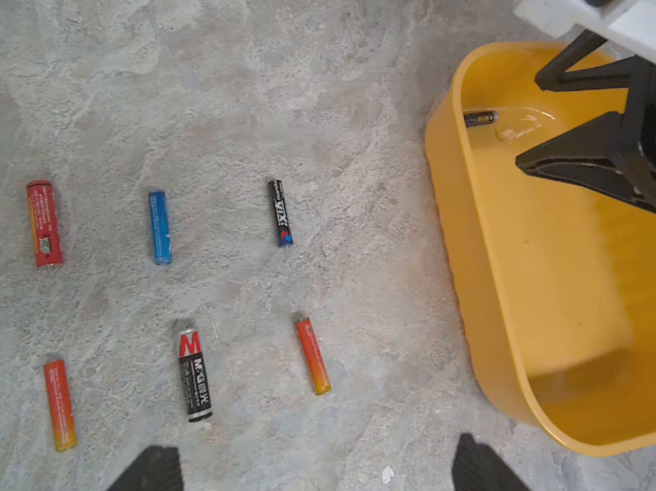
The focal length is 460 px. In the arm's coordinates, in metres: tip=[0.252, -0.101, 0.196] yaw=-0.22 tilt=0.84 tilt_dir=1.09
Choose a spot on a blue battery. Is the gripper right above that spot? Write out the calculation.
Blue battery: at (156, 194)
Where the gripper would land: (237, 397)
Error right in the image ≈ -0.055 m
Error up in the image ≈ 0.109 m
Image right, in the arm's axes = (cos(yaw), sin(yaw)) = (cos(-0.22), sin(-0.22)) = (0.976, -0.218)
Image up, in the arm's axes = (-sin(yaw), cos(yaw)) = (0.218, 0.976)
Move = error right × image right + error up × image up = -0.055 × (0.976, -0.218) + 0.109 × (0.218, 0.976) = (-0.030, 0.118) m
Goal = tip + move = (0.252, -0.101) + (-0.030, 0.118) = (0.222, 0.017) m
Distance to move = √((-0.030)² + 0.118²) = 0.122 m
Lined up (within 0.02 m)? 0.122 ≥ 0.02, so no
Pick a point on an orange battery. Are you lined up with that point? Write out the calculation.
Orange battery: at (56, 375)
Where the gripper would land: (237, 397)
Error right in the image ≈ -0.095 m
Error up in the image ≈ 0.013 m
Image right, in the arm's axes = (cos(yaw), sin(yaw)) = (cos(-0.22), sin(-0.22)) = (0.976, -0.218)
Image up, in the arm's axes = (-sin(yaw), cos(yaw)) = (0.218, 0.976)
Move = error right × image right + error up × image up = -0.095 × (0.976, -0.218) + 0.013 × (0.218, 0.976) = (-0.090, 0.033) m
Goal = tip + move = (0.252, -0.101) + (-0.090, 0.033) = (0.162, -0.068) m
Distance to move = √((-0.090)² + 0.033²) = 0.096 m
Lined up (within 0.02 m)? 0.096 ≥ 0.02, so no
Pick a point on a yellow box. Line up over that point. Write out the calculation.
Yellow box: at (581, 281)
Where the gripper would land: (237, 397)
Error right in the image ≈ 0.256 m
Error up in the image ≈ 0.071 m
Image right, in the arm's axes = (cos(yaw), sin(yaw)) = (cos(-0.22), sin(-0.22)) = (0.976, -0.218)
Image up, in the arm's axes = (-sin(yaw), cos(yaw)) = (0.218, 0.976)
Move = error right × image right + error up × image up = 0.256 × (0.976, -0.218) + 0.071 × (0.218, 0.976) = (0.265, 0.013) m
Goal = tip + move = (0.252, -0.101) + (0.265, 0.013) = (0.517, -0.088) m
Distance to move = √(0.265² + 0.013²) = 0.265 m
Lined up before moving (within 0.02 m)? 0.265 ≥ 0.02, so no
